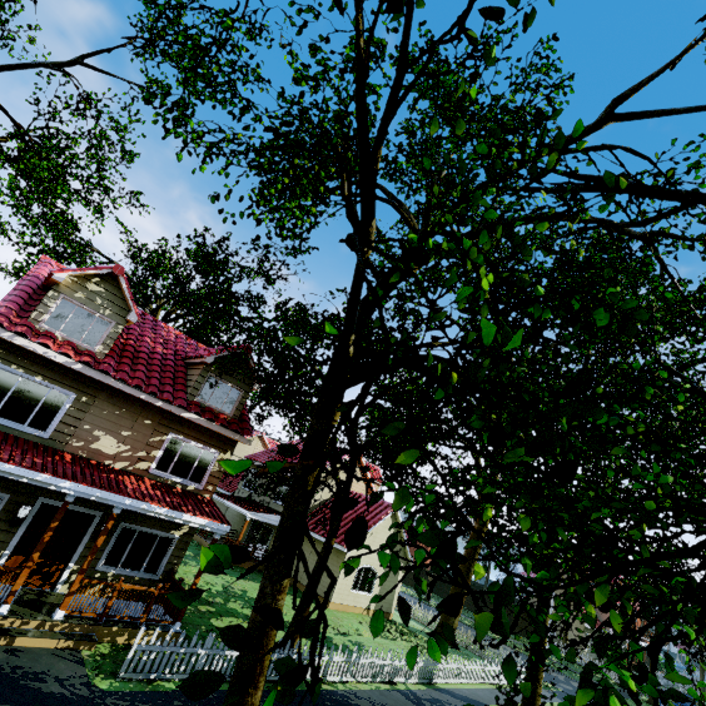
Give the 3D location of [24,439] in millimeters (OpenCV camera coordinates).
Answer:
(-9037, 2399, 11474)

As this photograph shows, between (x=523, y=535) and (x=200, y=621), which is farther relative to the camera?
(x=200, y=621)

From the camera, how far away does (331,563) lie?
24431mm

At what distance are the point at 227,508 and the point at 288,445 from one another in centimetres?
3618

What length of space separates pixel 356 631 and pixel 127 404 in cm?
1662

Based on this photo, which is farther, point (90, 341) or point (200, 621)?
point (200, 621)

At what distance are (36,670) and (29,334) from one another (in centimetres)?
796

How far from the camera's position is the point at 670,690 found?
2953 mm

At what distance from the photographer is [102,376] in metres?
12.4

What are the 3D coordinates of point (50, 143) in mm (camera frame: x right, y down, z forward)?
(-20093, -13988, 27472)

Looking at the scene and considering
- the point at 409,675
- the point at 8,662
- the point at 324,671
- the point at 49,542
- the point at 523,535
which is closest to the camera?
the point at 523,535

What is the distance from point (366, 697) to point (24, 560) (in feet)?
37.3

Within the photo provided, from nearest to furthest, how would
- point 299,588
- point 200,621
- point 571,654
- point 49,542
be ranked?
1. point 571,654
2. point 49,542
3. point 200,621
4. point 299,588

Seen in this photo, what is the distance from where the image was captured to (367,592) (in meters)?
25.1

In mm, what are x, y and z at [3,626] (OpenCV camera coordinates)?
(-8038, 6304, 9645)

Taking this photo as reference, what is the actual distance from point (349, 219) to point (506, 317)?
5.85 metres

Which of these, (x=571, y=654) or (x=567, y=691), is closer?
(x=571, y=654)

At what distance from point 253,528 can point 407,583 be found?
88.8ft

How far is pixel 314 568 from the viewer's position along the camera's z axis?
15.4 m

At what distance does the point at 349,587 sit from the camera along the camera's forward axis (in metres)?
24.1

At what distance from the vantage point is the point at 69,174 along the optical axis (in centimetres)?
3000

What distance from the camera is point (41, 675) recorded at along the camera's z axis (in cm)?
889

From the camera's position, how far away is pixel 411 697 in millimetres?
14954
